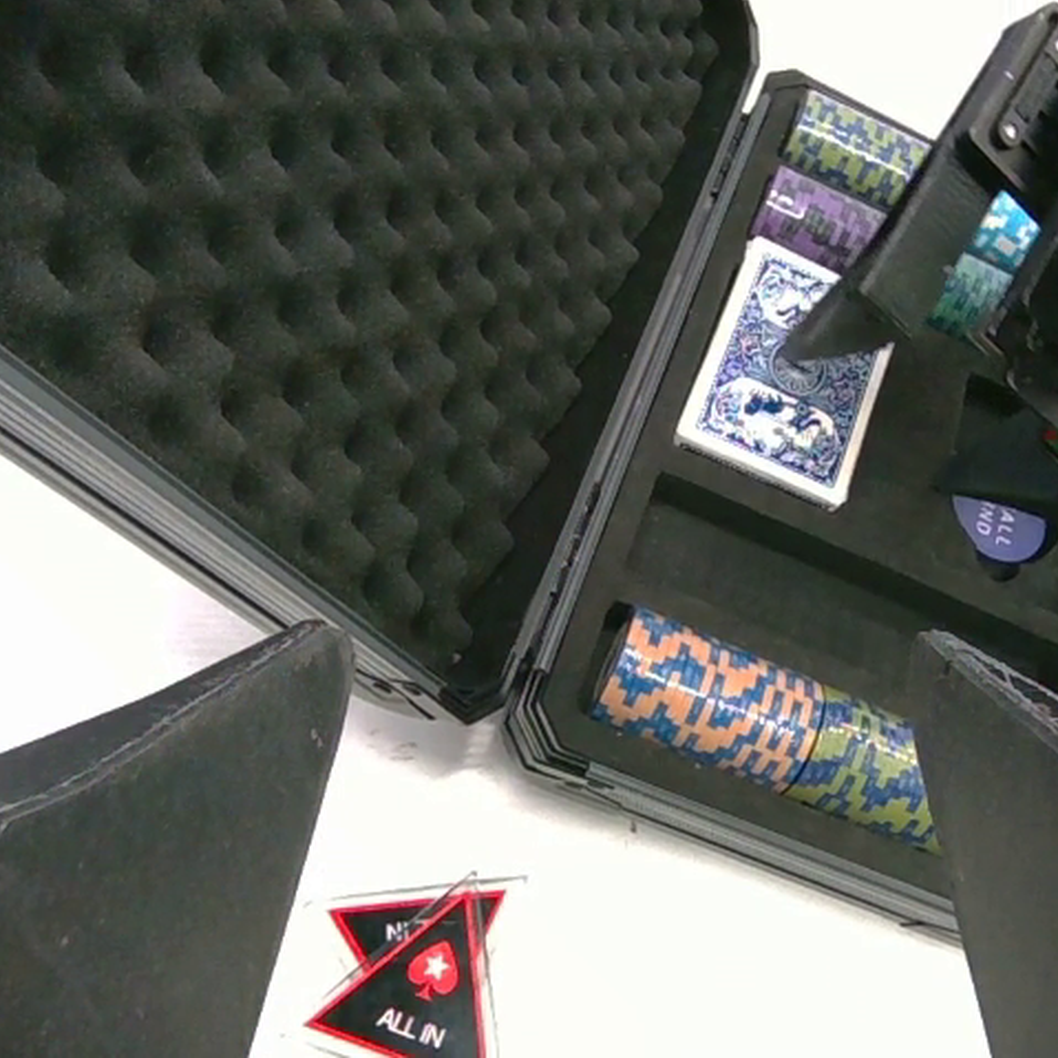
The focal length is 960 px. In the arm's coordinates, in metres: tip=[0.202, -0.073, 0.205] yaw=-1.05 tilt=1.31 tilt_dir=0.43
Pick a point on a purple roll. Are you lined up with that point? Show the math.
Purple roll: pixel (822, 224)
Spot straight below the gripper: (467, 809)
Offset right in the image ≈ 0.114 m
Offset up in the image ≈ 0.224 m
Image right, in the arm's axes = (cos(yaw), sin(yaw)) = (cos(-1.05), sin(-1.05)) = (0.498, -0.867)
Image up, in the arm's axes = (-sin(yaw), cos(yaw)) = (0.867, 0.498)
Move = offset right * image right + offset up * image up = 0.114 * (0.498, -0.867) + 0.224 * (0.867, 0.498) = (0.251, 0.013) m
Goal = tip + move = (0.202, -0.073) + (0.251, 0.013) = (0.453, -0.060) m
Length of the move = sqrt(0.251^2 + 0.013^2) = 0.251 m
Lined up (within 0.02 m)? 0.251 >= 0.02, so no
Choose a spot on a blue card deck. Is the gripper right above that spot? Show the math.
Blue card deck: pixel (776, 416)
Spot straight below the gripper: (467, 809)
Offset right in the image ≈ 0.092 m
Offset up in the image ≈ 0.135 m
Image right, in the arm's axes = (cos(yaw), sin(yaw)) = (cos(-1.05), sin(-1.05)) = (0.498, -0.867)
Image up, in the arm's axes = (-sin(yaw), cos(yaw)) = (0.867, 0.498)
Move = offset right * image right + offset up * image up = 0.092 * (0.498, -0.867) + 0.135 * (0.867, 0.498) = (0.163, -0.013) m
Goal = tip + move = (0.202, -0.073) + (0.163, -0.013) = (0.365, -0.086) m
Length of the move = sqrt(0.163^2 + (-0.013)^2) = 0.164 m
Lined up (within 0.02 m)? 0.164 >= 0.02, so no
